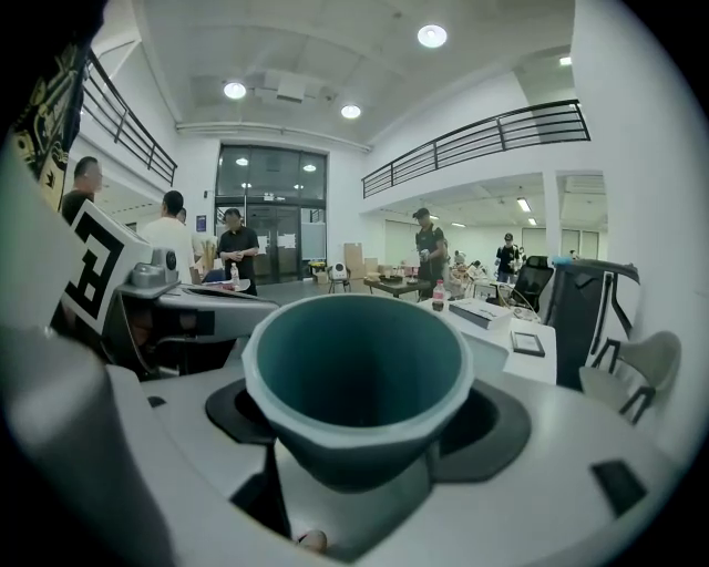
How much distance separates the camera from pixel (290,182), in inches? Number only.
188.0

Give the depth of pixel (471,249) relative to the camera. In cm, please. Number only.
567.8

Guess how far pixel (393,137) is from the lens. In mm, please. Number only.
4194

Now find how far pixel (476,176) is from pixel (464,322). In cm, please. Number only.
311.7

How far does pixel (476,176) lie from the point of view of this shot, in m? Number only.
2.334

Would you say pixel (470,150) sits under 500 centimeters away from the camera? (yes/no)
yes

